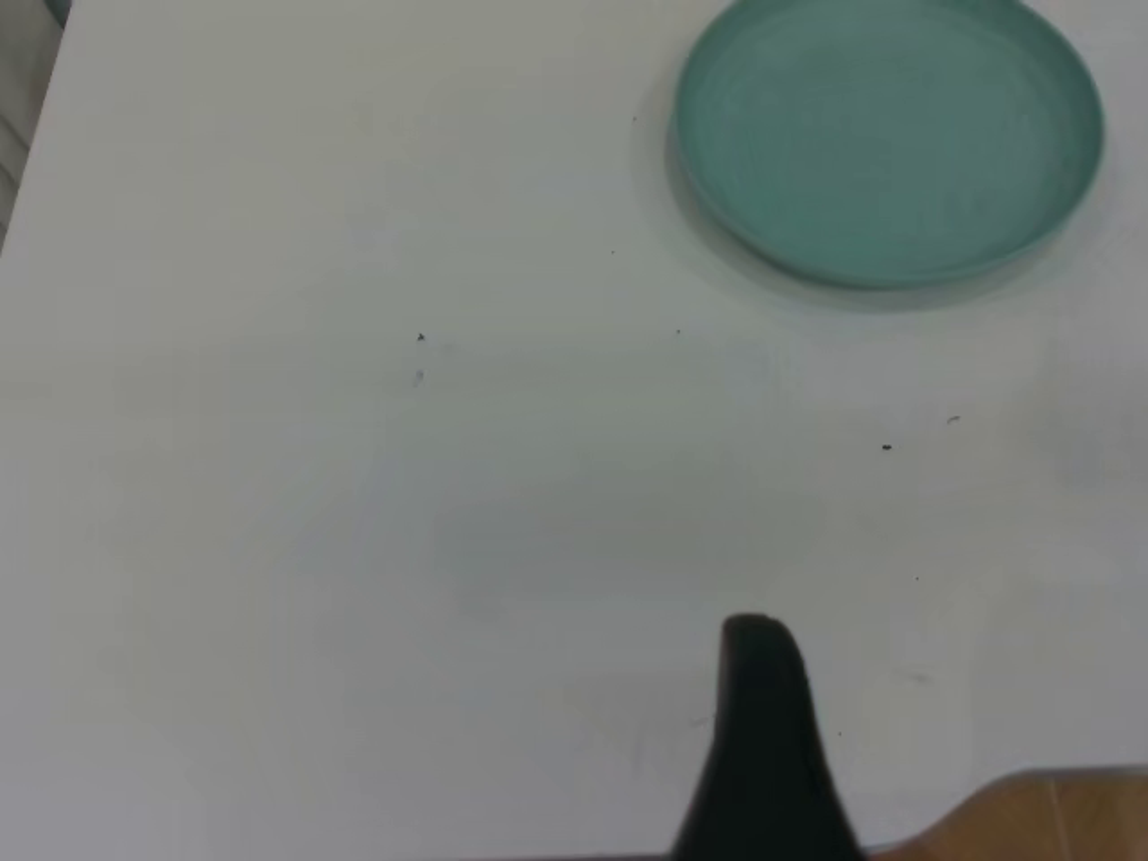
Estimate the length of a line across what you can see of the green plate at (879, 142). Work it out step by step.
Actual size ~ 20.0 cm
Edge pixels: (677, 143), (1102, 143)
Size in the image = 1102 - 677 = 425 px
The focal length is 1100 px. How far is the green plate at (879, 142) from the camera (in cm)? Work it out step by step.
Depth = focal length * actual size / size in the image = 1100 * 20.0 / 425 = 51.8 cm
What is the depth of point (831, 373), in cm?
49.2
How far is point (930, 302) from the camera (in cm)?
50.7
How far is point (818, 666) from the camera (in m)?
0.433
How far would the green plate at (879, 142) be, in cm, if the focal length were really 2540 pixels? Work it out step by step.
Depth = focal length * actual size / size in the image = 2540 * 20.0 / 425 = 119.5 cm
